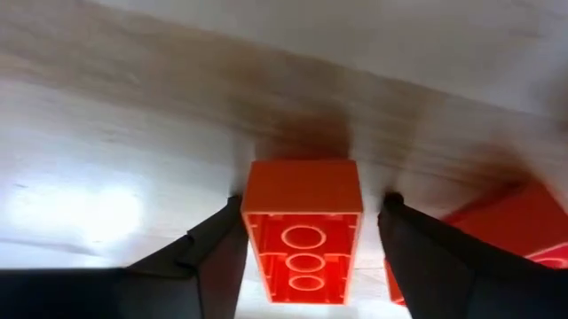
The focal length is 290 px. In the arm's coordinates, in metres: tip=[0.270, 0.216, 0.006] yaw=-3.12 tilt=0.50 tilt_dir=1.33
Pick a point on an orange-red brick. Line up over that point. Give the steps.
Orange-red brick: at (303, 232)
Spot straight below the gripper: (313, 212)
Offset right in the picture ≈ -0.003 m
Offset up in the picture ≈ 0.014 m, ignoring height (the point only appears below the landing spot because of the viewpoint)
Picture right, in the arm's axes = (cos(yaw), sin(yaw)) = (cos(-3.12), sin(-3.12)) = (-1.000, -0.022)
Picture up, in the arm's axes = (-sin(yaw), cos(yaw)) = (0.022, -1.000)
Move = offset right * picture right + offset up * picture up = -0.003 * (-1.000, -0.022) + 0.014 * (0.022, -1.000) = (0.003, -0.014) m
Goal = tip + move = (0.270, 0.216) + (0.003, -0.014) = (0.273, 0.202) m
Distance to move = sqrt(0.003^2 + (-0.014)^2) = 0.014 m
Lined up before moving (within 0.02 m)? 0.014 < 0.02, so yes
